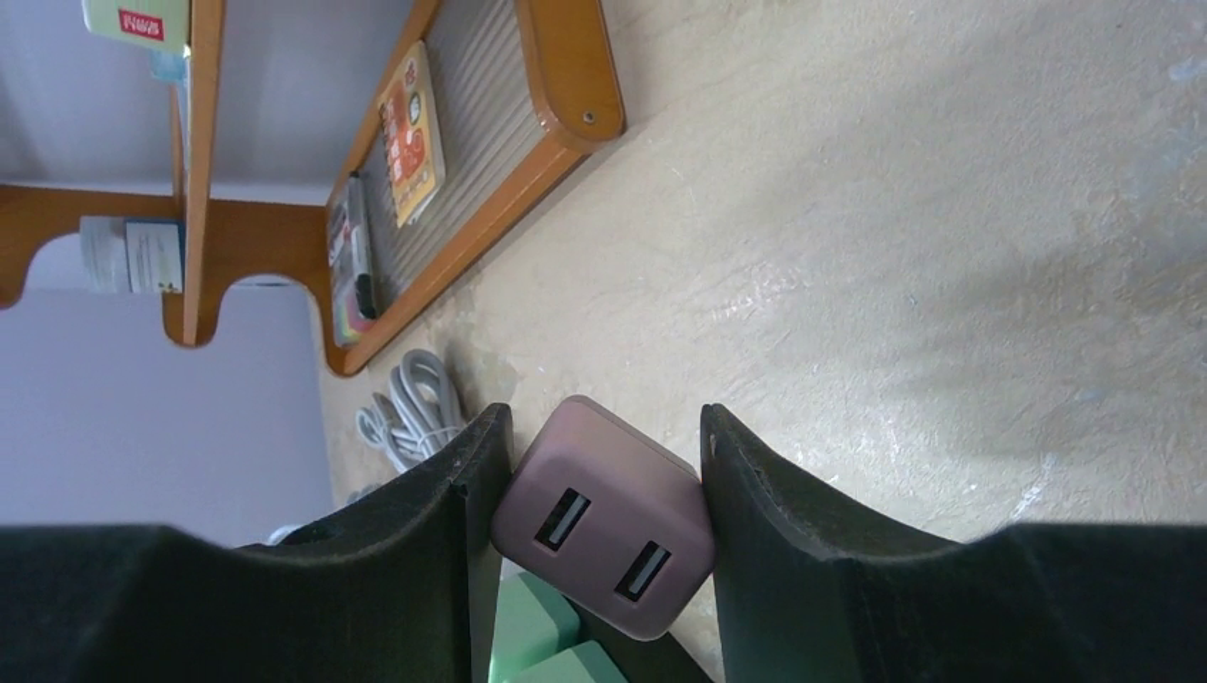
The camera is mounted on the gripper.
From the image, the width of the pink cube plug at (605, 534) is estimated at 4.1 cm.
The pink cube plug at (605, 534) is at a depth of 11.6 cm.
